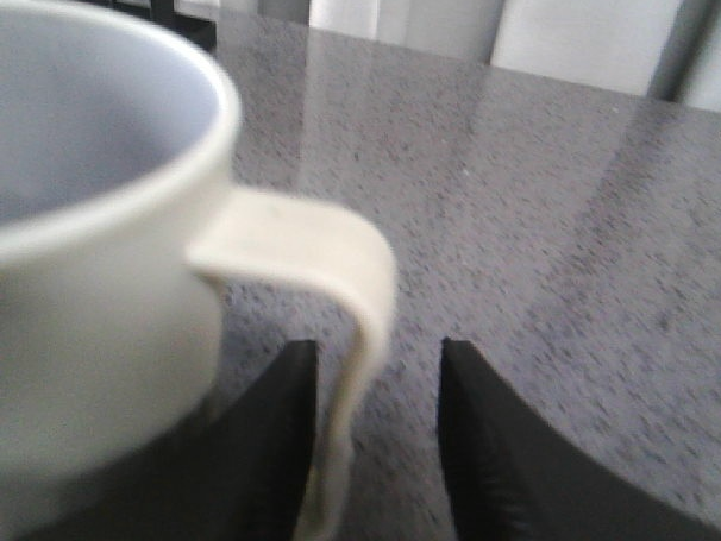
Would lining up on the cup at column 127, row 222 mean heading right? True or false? False.
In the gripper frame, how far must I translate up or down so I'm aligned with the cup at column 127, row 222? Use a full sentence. Aligning the fingers with the cup at column 127, row 222, as seen in the wrist camera, takes a vertical move of 5.2 centimetres up.
